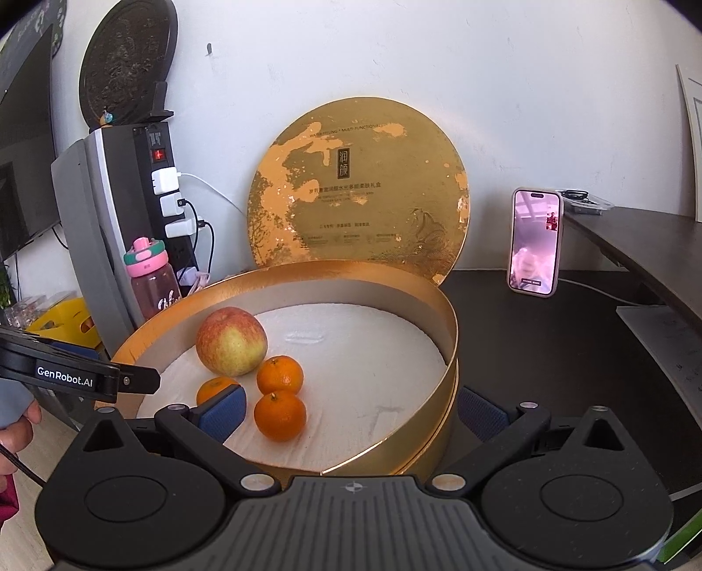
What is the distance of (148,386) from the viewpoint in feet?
0.608

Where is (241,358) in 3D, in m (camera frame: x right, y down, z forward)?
(-0.120, 0.054, 0.327)

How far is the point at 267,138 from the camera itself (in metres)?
0.545

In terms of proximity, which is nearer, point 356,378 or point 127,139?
point 356,378

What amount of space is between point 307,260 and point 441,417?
1.144 ft

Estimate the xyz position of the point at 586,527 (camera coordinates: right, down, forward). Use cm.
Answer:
(3.9, 3.8, 3.5)

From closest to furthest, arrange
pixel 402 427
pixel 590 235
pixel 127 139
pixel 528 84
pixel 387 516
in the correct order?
pixel 387 516, pixel 402 427, pixel 590 235, pixel 528 84, pixel 127 139

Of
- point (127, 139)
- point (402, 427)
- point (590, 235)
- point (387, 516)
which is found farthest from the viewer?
point (127, 139)

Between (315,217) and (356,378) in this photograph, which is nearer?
(356,378)

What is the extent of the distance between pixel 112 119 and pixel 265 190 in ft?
1.444

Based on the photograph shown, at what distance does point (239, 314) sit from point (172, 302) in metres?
0.171

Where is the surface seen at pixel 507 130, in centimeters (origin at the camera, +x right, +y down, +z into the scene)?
(25.7, -29.7, 44.7)

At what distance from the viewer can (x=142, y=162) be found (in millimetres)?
496

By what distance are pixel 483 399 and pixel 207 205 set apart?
2.281 feet

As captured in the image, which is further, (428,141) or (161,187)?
(161,187)

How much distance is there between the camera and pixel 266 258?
1.725 feet

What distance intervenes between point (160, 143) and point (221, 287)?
36.1 cm

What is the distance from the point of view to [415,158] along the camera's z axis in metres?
0.424

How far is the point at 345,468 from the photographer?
0.155 metres

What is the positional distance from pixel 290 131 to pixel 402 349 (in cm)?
39.8

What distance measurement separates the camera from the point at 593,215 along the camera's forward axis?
1.224 ft

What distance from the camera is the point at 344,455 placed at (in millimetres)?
241

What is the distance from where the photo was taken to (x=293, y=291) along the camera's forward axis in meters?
0.476
